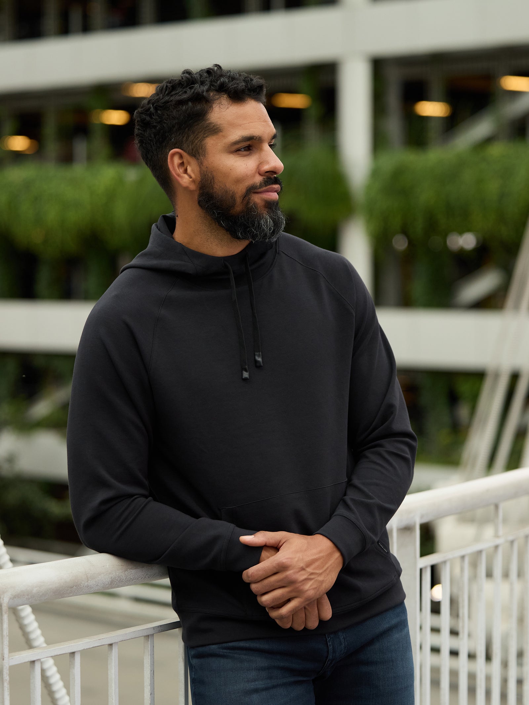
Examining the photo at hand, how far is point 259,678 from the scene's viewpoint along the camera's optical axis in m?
1.41

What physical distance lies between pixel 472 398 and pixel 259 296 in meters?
12.3

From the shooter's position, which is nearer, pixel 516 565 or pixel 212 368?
pixel 212 368

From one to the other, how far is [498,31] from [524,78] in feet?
3.99

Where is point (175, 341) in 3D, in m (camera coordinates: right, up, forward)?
(-0.14, 0.02, 1.46)

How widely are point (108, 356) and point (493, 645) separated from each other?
1.27 meters

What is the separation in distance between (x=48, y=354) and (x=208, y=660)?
16.2 meters

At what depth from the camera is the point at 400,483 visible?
5.21 ft

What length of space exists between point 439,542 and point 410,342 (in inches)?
206

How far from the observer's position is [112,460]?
1.41 metres

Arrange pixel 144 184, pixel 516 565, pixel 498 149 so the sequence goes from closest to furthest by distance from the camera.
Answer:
pixel 516 565 → pixel 498 149 → pixel 144 184

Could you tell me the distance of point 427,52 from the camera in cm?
1298

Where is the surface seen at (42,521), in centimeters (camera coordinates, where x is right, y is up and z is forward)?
(-385, -292, 1598)

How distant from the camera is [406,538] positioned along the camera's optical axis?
190cm

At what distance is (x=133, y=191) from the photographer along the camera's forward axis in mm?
15266

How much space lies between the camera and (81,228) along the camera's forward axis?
52.9 ft

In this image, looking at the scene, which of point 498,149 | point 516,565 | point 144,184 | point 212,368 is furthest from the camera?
point 144,184

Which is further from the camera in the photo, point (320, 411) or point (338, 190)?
point (338, 190)

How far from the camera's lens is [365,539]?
1.48 meters

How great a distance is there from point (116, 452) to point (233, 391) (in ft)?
0.68

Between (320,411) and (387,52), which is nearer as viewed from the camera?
(320,411)

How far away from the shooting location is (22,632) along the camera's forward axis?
1.50m

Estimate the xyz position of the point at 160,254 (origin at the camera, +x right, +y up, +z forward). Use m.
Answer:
(-0.17, 0.16, 1.53)
